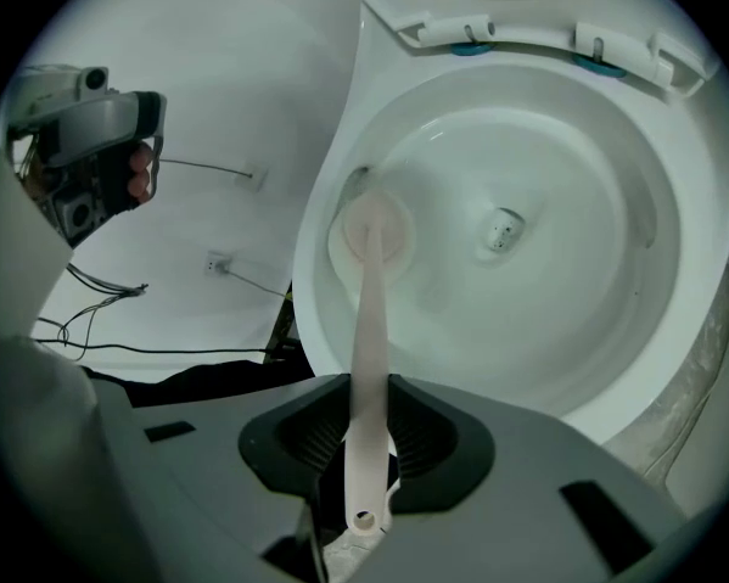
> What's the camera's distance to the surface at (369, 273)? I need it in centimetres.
13.9 cm
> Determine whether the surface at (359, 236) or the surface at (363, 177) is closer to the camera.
the surface at (359, 236)
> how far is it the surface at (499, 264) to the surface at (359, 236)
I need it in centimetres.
22.0 cm
